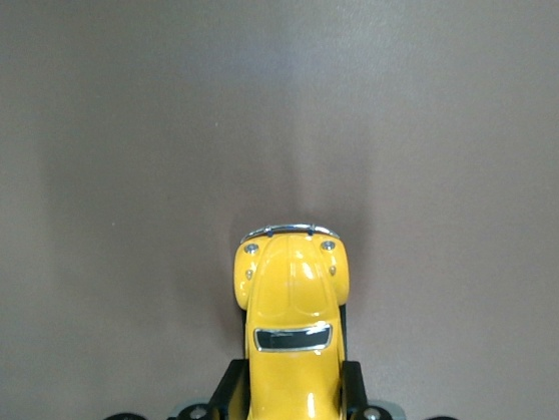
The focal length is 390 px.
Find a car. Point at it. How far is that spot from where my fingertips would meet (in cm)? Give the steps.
Where the fingertips would meet: pixel (297, 383), depth ≈ 16.4 cm
Car: pixel (291, 346), depth ≈ 13.9 cm
Ahead = object depth − fingertip depth = 13.9 − 16.4 = -2.5 cm
Right of the fingertips ≈ -0.1 cm
Down from the fingertips ≈ -2.2 cm
Straight-line distance = √(ahead² + right² + down²) = √((-2.5)² + (-0.1)² + (-2.2)²) = 3.3 cm
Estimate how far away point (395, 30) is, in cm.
16.3
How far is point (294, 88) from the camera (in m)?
0.162
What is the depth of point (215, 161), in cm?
16.3
